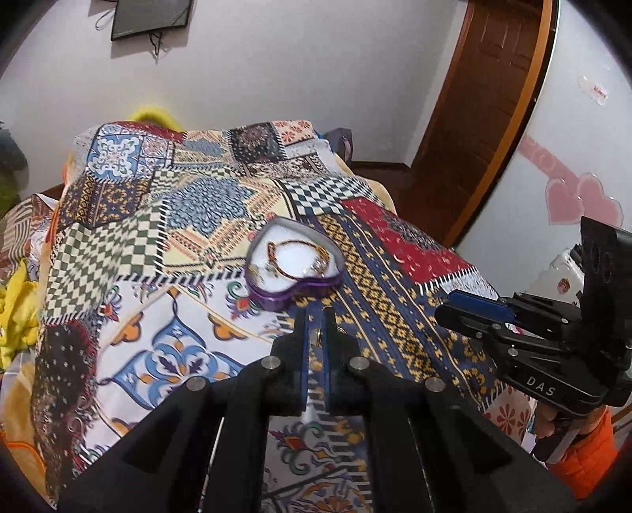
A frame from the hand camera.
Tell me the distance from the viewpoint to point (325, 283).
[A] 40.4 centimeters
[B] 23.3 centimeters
[B]

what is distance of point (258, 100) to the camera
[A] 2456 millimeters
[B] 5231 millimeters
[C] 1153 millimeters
[C]

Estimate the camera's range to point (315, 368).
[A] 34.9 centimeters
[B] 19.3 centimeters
[B]

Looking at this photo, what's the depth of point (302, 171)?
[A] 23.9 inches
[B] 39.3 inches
[A]

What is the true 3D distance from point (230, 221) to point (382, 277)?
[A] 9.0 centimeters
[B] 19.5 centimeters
[B]

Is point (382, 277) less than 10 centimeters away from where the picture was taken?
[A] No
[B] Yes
[A]

